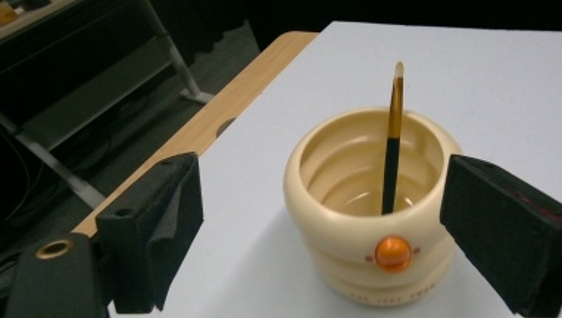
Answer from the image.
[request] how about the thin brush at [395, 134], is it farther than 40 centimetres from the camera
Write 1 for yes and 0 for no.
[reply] 0
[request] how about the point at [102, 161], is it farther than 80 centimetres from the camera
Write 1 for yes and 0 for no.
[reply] 1
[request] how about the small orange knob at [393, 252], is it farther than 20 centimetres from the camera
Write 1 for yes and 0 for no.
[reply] 0
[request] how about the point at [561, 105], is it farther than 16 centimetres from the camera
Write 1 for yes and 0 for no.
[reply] 1
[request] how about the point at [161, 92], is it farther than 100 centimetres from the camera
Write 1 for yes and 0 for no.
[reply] 1
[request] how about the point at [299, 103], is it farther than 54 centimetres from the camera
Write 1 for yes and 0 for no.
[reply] 0
